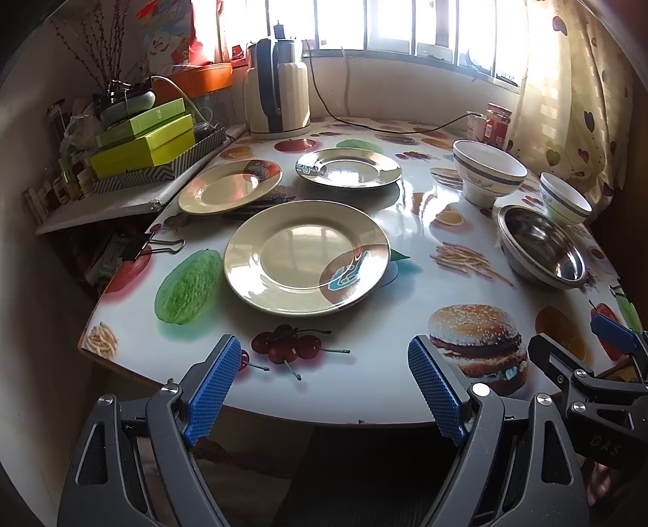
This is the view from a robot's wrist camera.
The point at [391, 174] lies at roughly 31.7 centimetres from the camera.
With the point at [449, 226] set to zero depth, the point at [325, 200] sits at 4.0 centimetres.
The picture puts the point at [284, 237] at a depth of 24.5 centimetres.
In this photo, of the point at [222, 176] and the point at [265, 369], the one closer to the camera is the point at [265, 369].
